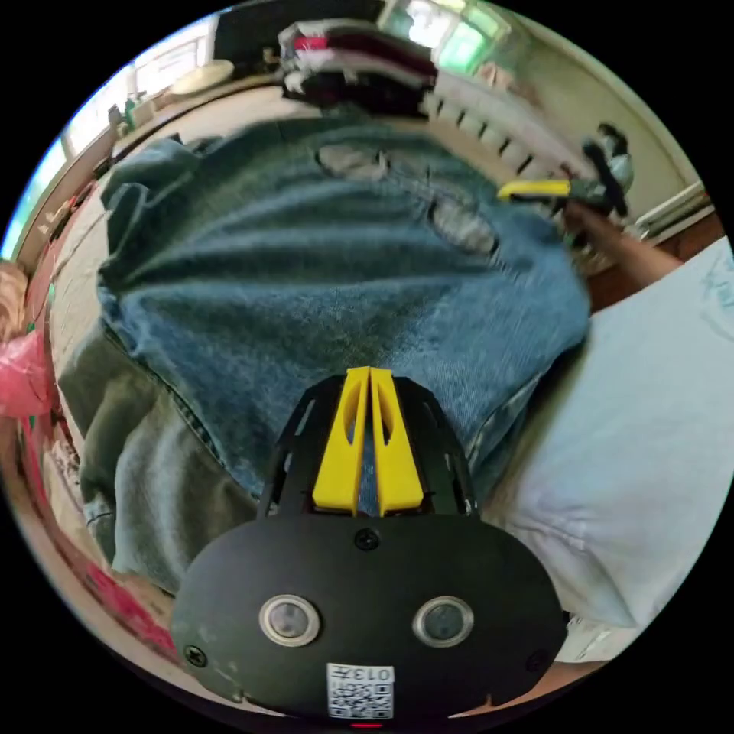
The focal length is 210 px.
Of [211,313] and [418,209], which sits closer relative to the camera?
[211,313]

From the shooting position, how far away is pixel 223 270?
162mm

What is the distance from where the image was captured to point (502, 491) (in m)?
0.201

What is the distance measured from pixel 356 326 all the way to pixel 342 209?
0.482 feet

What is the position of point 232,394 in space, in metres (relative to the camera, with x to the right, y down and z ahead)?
(-0.105, 0.017, 0.142)

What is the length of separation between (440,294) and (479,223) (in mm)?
157

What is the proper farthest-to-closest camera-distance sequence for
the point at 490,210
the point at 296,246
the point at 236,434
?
the point at 490,210, the point at 296,246, the point at 236,434

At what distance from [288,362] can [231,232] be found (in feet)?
0.529

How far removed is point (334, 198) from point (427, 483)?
11.11 inches

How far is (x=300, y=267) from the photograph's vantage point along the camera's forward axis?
0.598ft

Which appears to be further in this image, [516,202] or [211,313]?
[516,202]

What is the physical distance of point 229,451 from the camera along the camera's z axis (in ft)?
0.411

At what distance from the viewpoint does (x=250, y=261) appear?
17.0 cm

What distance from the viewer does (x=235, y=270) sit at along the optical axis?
166 millimetres

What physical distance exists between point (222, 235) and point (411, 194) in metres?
0.241

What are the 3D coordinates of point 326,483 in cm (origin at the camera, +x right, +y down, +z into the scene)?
(-1.5, 3.7, 6.4)

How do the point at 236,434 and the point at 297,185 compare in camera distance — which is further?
the point at 297,185

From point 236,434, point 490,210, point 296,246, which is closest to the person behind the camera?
point 236,434

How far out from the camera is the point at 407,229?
0.216 meters

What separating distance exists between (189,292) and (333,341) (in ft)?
0.487

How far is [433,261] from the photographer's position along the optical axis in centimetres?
21.9

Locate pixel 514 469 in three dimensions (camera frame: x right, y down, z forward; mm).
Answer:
(164, 111, 197)

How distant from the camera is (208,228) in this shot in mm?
162
